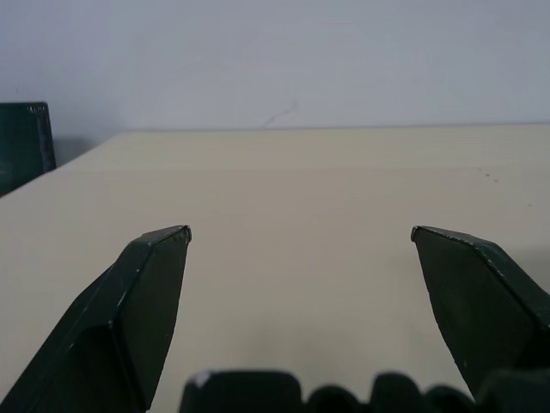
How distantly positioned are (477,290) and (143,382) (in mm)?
73

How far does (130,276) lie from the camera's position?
6.6 centimetres

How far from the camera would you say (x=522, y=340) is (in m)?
0.061

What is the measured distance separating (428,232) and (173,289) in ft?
0.234

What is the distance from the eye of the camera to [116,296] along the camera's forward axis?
2.45 inches

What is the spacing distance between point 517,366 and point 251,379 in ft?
0.164

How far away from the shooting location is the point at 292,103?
612 mm

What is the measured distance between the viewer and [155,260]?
0.075 meters

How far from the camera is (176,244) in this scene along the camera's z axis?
91 millimetres

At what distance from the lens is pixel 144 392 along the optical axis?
2.67 inches

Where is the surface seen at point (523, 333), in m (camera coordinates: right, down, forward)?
(0.045, 0.023, 0.061)

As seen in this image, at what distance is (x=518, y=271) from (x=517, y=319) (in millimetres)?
11

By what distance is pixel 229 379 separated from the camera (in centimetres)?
5.2

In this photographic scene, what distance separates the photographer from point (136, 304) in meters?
0.065

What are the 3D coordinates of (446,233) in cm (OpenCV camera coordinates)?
(4.5, 0.7, 8.9)

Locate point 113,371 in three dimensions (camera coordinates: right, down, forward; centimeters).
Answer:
(-3.0, 3.0, 6.2)
